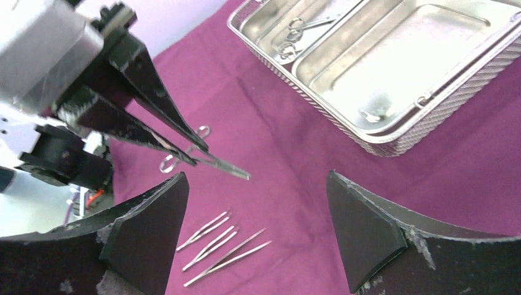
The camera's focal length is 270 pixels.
1. How far do the arm's fingertips sit from the small tweezers located at column 209, row 227? Answer in a sentence.
From the end effector fingertips to the small tweezers located at column 209, row 227 it is 24.2cm.
